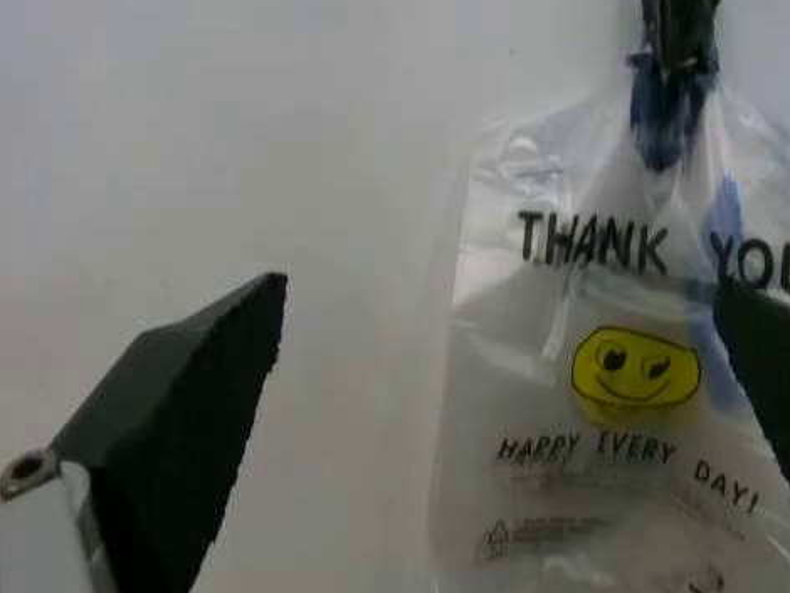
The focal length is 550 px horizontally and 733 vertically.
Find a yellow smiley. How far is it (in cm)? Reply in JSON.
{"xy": [626, 372], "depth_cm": 42.5}
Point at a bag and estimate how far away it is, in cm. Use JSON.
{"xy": [614, 508], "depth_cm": 45.2}
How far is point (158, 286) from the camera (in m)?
0.43
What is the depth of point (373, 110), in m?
0.42
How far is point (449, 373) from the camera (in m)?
0.42
